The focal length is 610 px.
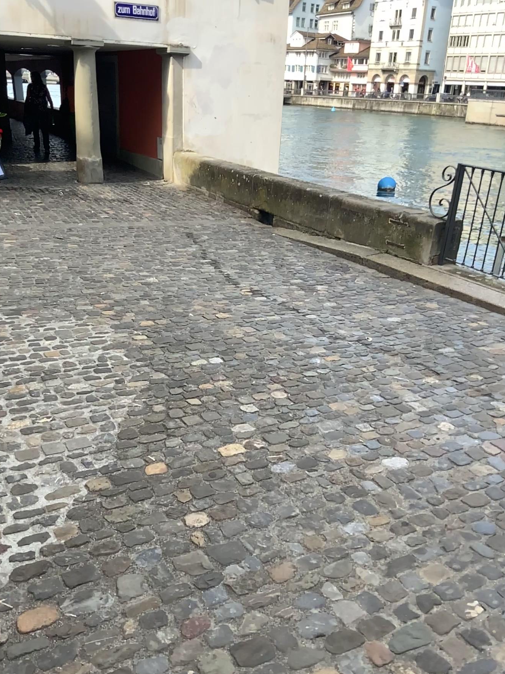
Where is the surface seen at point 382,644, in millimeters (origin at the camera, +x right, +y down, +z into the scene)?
(393, 928, 1854)

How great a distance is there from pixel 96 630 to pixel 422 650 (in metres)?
0.98

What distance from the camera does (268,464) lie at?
273cm

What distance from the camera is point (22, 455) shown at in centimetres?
265

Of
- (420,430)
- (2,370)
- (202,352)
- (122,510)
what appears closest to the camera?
(122,510)

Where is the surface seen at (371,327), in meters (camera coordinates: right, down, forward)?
(0.91, -0.08, 4.67)

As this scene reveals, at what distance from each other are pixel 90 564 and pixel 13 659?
1.33 ft

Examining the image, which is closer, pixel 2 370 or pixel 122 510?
pixel 122 510

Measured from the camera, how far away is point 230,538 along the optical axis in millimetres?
2247

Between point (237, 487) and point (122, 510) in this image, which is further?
point (237, 487)

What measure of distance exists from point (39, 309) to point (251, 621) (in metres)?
3.10

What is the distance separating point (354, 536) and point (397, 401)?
130 centimetres

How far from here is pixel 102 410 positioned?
10.2ft

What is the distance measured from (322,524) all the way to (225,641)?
0.67 meters

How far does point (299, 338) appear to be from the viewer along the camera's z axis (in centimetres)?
431

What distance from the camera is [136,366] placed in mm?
3629

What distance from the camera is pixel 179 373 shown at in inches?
142

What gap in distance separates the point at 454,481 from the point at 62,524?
5.49 feet

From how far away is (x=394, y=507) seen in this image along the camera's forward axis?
251 centimetres

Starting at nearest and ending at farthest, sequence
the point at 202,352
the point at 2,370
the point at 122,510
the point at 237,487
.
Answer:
the point at 122,510 < the point at 237,487 < the point at 2,370 < the point at 202,352

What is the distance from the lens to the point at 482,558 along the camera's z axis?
225cm

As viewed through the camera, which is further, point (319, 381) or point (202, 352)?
point (202, 352)

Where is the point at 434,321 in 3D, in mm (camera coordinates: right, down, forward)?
(1464, -126, 4914)
